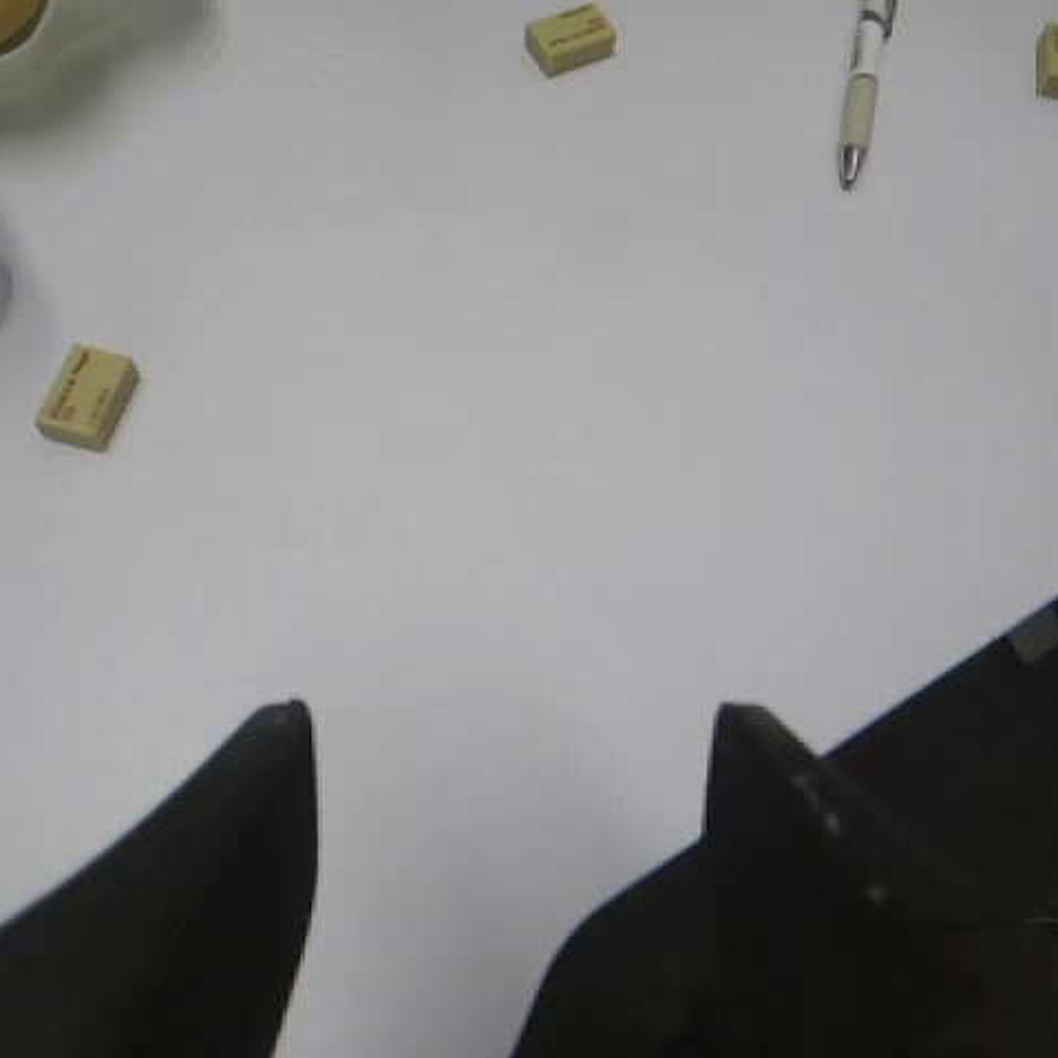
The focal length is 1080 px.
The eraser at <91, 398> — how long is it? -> Looks like 3.4 cm.
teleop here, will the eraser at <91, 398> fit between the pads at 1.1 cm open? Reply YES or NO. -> NO
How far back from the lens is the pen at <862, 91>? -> The pen at <862, 91> sits about 44.6 cm away.
